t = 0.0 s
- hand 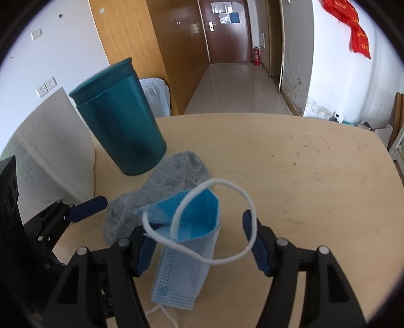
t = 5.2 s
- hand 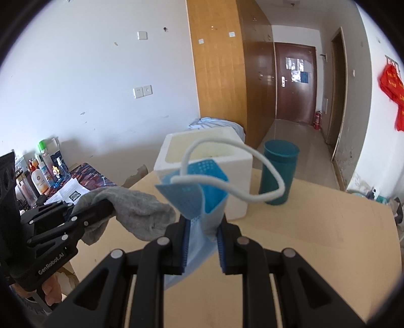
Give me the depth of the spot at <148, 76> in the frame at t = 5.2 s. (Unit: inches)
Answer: ~41.5 in
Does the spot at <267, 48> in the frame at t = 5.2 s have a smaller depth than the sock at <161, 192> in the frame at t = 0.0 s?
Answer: no
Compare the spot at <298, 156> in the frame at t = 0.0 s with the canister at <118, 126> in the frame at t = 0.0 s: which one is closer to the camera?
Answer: the canister at <118, 126> in the frame at t = 0.0 s
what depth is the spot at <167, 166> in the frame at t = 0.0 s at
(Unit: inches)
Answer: ~6.7 in
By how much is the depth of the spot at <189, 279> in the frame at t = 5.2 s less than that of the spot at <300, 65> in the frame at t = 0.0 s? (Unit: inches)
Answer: 28.6 in
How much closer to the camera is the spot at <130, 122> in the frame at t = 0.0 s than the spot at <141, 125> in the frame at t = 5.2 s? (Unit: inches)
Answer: 39.2 in
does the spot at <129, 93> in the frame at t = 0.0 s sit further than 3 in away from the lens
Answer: yes
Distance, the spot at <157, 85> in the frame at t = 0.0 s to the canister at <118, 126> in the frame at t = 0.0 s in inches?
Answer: ~50.8 in
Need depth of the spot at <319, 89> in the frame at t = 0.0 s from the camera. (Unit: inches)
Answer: ~35.7 in
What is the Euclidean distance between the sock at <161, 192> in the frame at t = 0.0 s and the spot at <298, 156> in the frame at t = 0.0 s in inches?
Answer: ~7.1 in
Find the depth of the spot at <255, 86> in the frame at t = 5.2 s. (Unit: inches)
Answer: ~62.5 in
